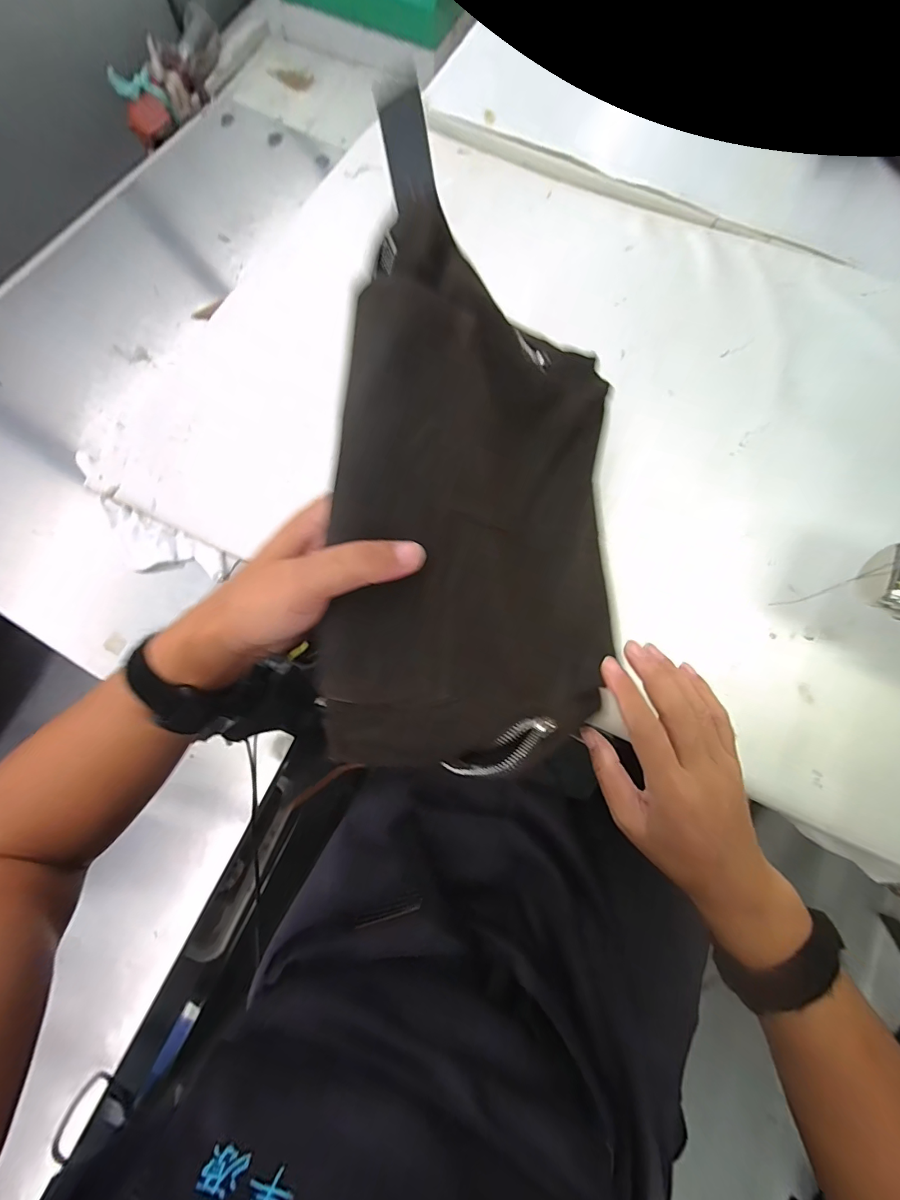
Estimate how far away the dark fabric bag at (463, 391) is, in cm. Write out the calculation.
Endpoints: (419, 92), (344, 765)
Actual size ≈ 44.2 cm
Size in the image = √((419 − 344)² + (765 − 92)²) = 677 px
Focal length ≈ 440 px
Distance = focal length × actual size / size in the image = 440 × 44.2 / 677 = 28.7 cm
